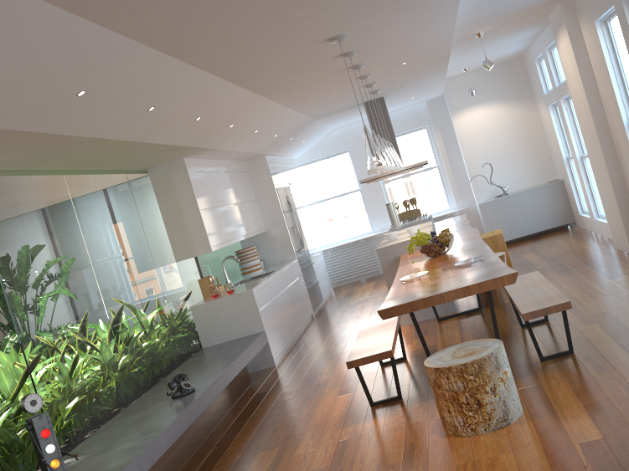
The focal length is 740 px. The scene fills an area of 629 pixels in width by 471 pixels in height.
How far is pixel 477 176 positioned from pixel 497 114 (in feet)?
3.30

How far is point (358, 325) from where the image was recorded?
832 centimetres

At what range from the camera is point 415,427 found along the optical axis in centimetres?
444

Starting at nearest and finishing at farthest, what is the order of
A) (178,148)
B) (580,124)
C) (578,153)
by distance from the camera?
(178,148) → (580,124) → (578,153)

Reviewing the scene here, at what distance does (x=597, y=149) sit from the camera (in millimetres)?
7641

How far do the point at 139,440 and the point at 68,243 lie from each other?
5.67 ft

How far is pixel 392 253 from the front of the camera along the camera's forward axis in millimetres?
7479

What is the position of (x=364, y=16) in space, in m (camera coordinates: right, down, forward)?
(0.33, -1.43, 4.78)

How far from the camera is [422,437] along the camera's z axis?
13.9ft

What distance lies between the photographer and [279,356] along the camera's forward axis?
7839mm

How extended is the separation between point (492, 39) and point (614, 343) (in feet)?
16.0

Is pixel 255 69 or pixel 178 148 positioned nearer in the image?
pixel 255 69

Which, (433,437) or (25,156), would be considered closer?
(433,437)

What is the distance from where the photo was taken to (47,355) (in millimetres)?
4964

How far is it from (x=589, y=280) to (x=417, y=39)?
282 cm

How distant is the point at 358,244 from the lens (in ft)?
40.6

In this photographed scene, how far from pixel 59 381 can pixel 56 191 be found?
1.48 metres

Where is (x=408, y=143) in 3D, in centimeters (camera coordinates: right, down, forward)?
(157, -154, 1230)

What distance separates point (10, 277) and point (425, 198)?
8423mm

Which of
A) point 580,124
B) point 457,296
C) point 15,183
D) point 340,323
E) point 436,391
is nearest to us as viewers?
point 436,391

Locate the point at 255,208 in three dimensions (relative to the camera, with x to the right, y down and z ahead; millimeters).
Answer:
(-763, -352, 9769)

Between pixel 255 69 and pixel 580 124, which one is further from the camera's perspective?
pixel 580 124

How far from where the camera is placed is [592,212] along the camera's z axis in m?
9.50
